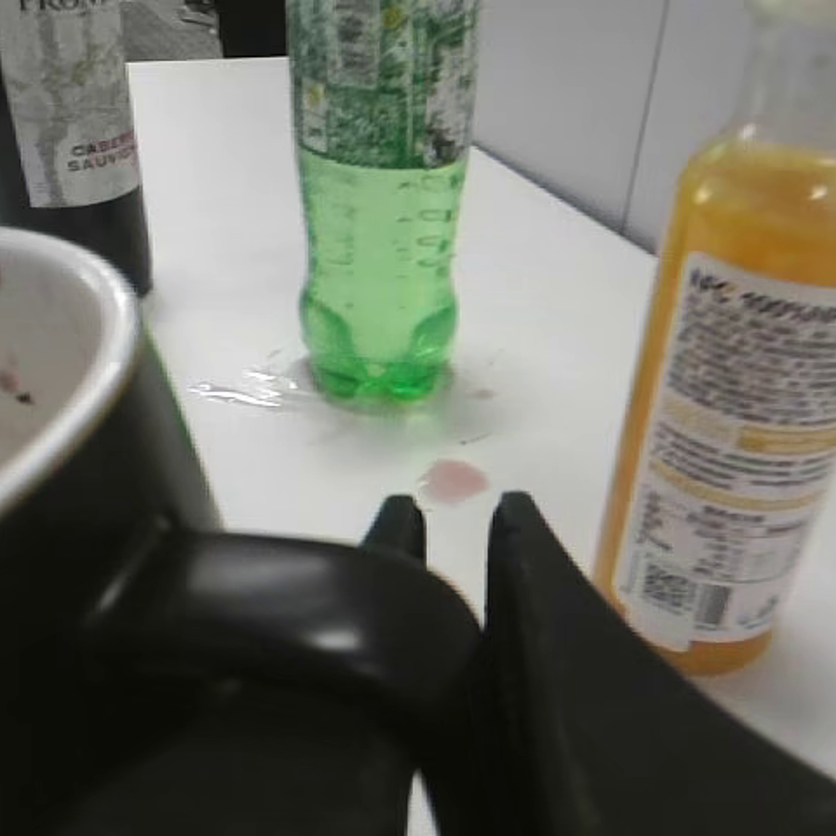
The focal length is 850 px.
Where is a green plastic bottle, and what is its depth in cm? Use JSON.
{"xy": [382, 68], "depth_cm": 24.6}
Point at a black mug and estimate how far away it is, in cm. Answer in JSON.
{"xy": [87, 619], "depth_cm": 7.0}
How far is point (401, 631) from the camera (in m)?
0.076
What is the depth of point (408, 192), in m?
0.270
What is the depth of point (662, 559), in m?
0.207
